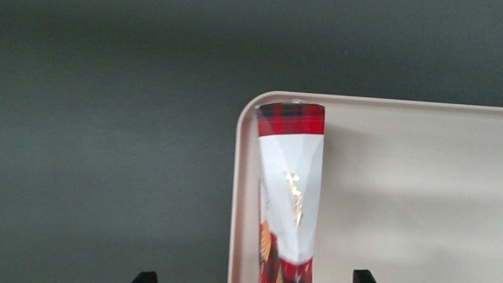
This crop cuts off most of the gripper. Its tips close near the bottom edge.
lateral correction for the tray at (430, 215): right
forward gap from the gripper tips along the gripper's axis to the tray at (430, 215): 13.1 cm
